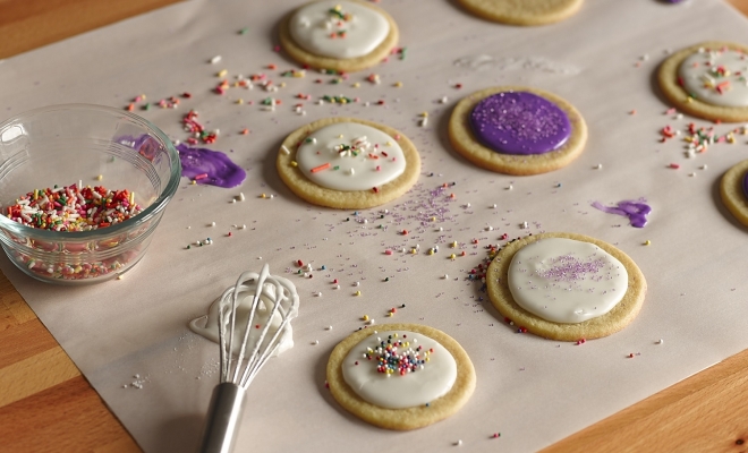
<question>What's the z-distance of the round sugar cookie seen at [564, 328] from the camera? Answer in cm. Answer in a sentence.</question>
<answer>The camera is 60.0 cm from the round sugar cookie seen at [564, 328].</answer>
<question>How far away from the viewer does the cookie with white icing seen at [566, 285] sit? Answer in cm. Tell me briefly.</question>
<answer>61.1 cm from the camera.</answer>
<question>Estimate how far from the lens the cookie with purple icing seen at [517, 130] is. Answer in cm. Tell me briefly.</question>
<answer>Depth: 68.7 cm.</answer>
<question>What is the distance between the camera and the purple icing blob seen at [519, 124]? Answer in cm. Tell me briefly.</question>
<answer>69.0 cm from the camera.</answer>
<question>30 cm — is the spot at pixel [646, 30] closer than that to the camera?</question>
<answer>No</answer>
<question>Give me the range from the camera to the spot at pixel [209, 116]. Answer in cm. Answer in a sentence.</question>
<answer>It's 69.8 cm away.</answer>
